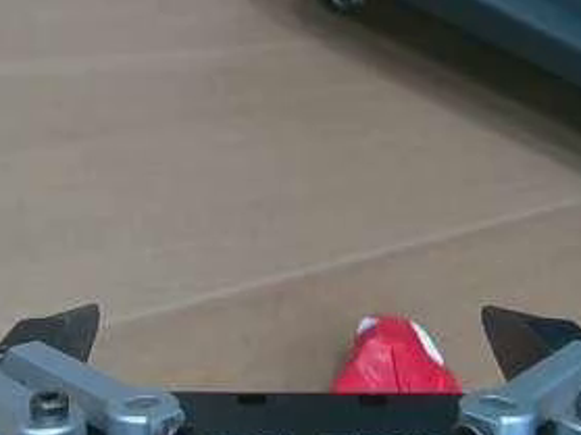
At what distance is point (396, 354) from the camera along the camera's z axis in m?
0.304

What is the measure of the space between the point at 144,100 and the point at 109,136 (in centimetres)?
3.1

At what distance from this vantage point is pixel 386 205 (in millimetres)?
405

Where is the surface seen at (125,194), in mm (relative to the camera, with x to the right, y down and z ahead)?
(-71, -10, 349)

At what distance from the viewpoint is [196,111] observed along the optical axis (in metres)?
0.397

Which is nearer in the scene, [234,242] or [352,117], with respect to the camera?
[234,242]

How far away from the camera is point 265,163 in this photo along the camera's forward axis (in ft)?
1.284

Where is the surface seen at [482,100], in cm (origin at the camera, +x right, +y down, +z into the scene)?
(11.4, -7.1, 49.1)

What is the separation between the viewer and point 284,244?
364 millimetres

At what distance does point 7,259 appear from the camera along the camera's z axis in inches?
12.17

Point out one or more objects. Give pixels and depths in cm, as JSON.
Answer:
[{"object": "red wad", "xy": [392, 354], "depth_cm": 30.3}]

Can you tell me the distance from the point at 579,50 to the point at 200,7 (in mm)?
203

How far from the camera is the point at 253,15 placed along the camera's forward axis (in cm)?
46.2

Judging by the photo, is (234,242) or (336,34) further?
(336,34)

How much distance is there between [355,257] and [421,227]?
0.153 ft

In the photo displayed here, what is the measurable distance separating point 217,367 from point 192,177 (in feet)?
0.306

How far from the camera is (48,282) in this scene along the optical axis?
30.9 cm

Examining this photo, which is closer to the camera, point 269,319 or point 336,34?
point 269,319
